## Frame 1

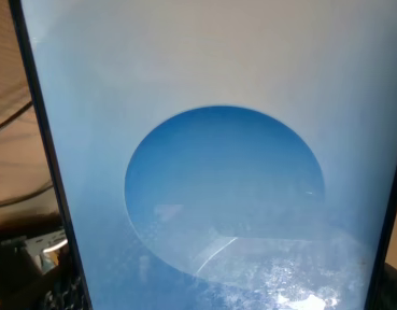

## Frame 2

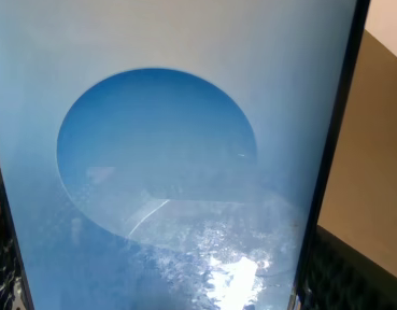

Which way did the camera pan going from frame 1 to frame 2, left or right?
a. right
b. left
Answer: a.
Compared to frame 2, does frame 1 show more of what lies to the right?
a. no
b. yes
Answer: a.
